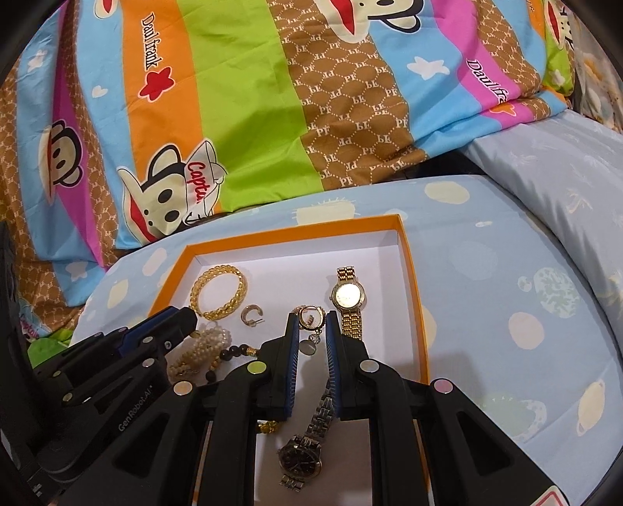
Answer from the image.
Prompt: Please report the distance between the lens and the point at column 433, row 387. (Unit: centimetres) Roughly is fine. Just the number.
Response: 6

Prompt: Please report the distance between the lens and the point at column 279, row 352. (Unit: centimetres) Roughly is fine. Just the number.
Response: 9

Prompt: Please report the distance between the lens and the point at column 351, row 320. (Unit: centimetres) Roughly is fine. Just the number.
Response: 15

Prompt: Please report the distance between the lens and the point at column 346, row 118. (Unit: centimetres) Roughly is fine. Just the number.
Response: 29

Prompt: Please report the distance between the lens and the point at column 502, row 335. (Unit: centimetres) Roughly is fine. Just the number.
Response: 11

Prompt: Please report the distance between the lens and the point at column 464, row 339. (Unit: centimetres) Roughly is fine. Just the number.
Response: 12

